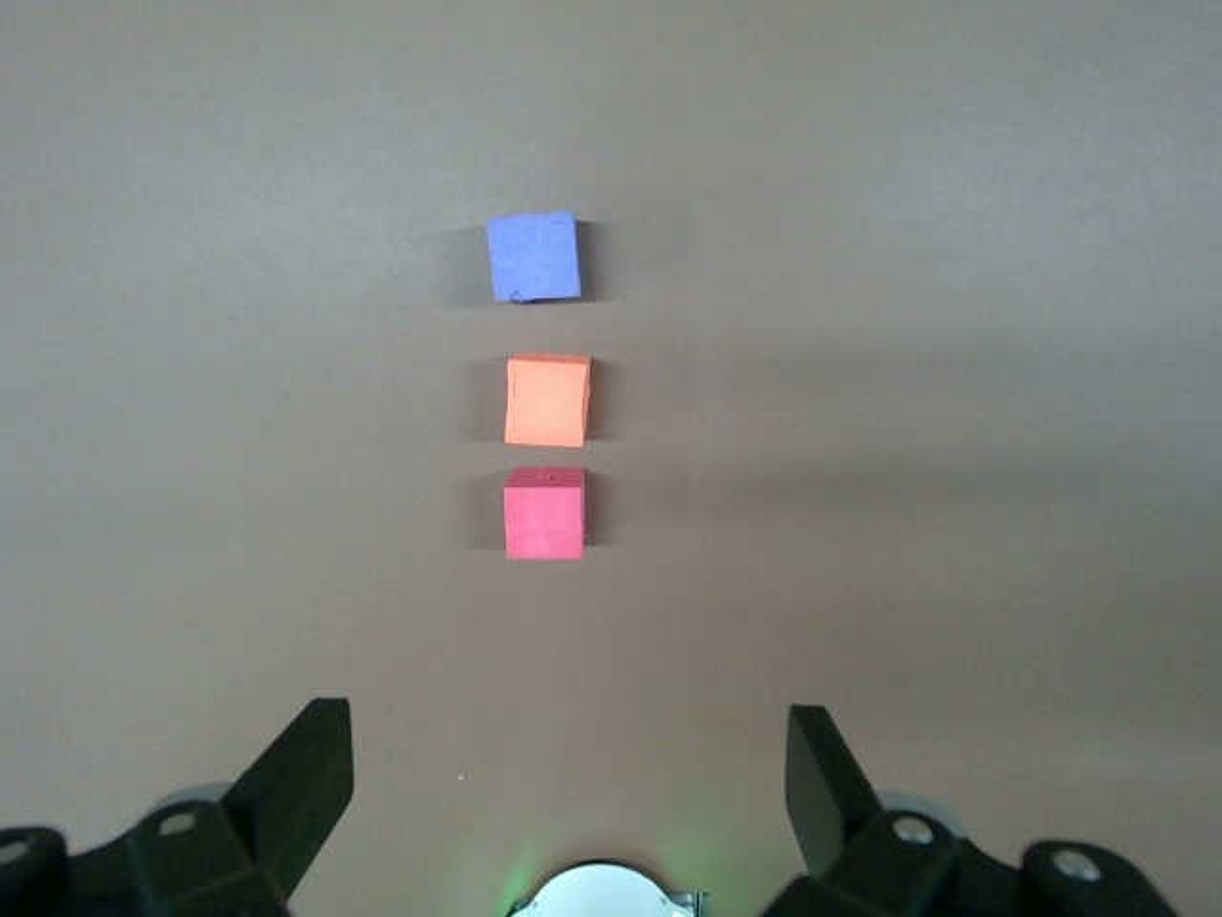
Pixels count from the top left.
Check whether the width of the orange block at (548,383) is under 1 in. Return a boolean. false
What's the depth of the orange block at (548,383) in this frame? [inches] 21.8 in
